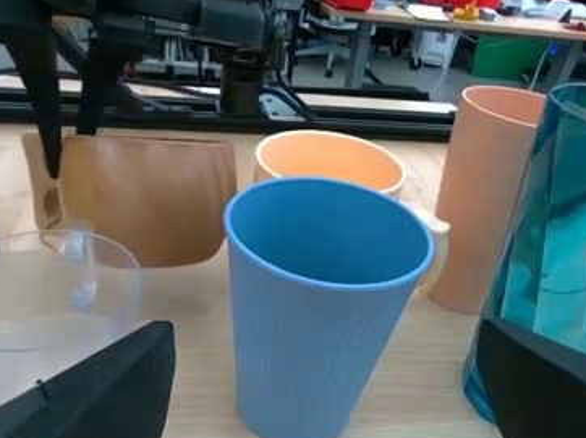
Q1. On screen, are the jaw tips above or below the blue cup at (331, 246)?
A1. Below

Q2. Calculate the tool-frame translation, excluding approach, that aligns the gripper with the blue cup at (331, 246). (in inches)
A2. Right 0.6 inches / down 1.2 inches

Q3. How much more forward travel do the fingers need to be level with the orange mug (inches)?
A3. About 9.3 inches

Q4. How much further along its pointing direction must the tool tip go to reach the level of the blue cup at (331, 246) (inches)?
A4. About 5.4 inches

